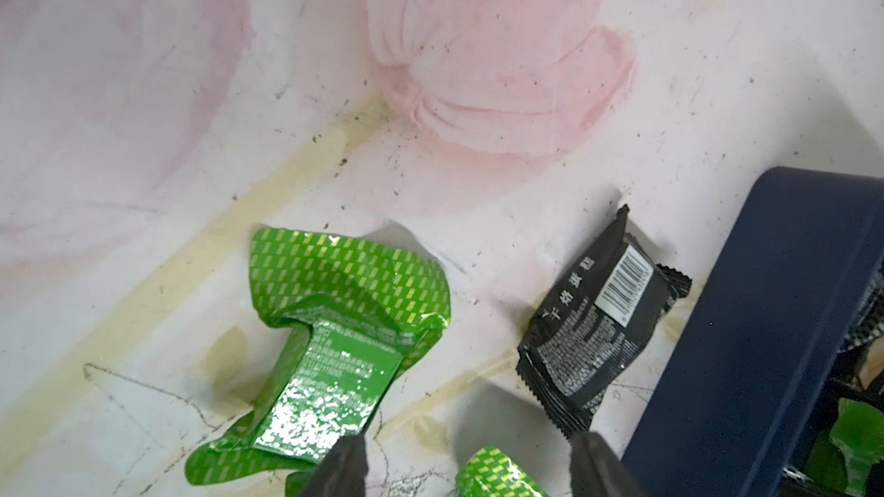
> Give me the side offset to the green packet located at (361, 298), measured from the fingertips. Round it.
0.04 meters to the left
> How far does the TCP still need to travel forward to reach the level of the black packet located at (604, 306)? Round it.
about 0.08 meters
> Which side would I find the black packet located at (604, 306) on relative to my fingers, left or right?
right
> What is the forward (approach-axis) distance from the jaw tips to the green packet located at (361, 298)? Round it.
about 0.06 meters
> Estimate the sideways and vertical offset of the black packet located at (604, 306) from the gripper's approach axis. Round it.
0.05 meters to the right / 0.03 meters down
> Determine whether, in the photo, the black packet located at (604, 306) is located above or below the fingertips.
above
